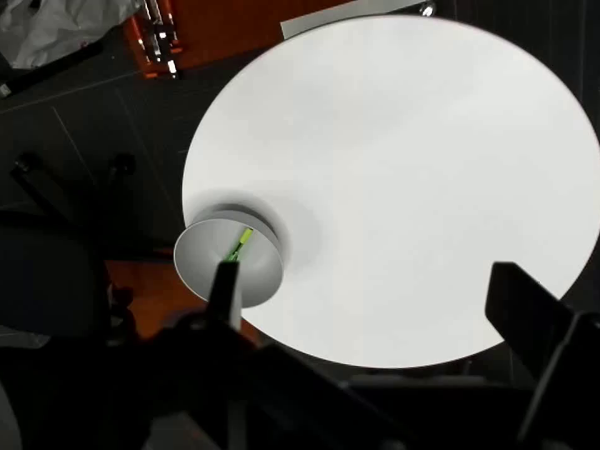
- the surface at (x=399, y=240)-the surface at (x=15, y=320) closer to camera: The surface at (x=399, y=240).
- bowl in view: Yes.
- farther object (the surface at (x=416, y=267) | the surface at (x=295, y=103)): The surface at (x=416, y=267).
